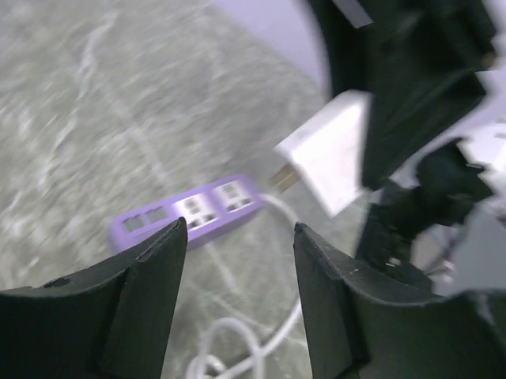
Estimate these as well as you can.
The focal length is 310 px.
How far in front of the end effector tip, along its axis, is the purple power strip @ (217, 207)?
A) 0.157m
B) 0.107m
B)
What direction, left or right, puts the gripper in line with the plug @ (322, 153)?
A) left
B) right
B)
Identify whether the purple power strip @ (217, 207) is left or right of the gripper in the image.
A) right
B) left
B)
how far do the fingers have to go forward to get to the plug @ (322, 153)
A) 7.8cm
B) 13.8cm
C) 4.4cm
C)
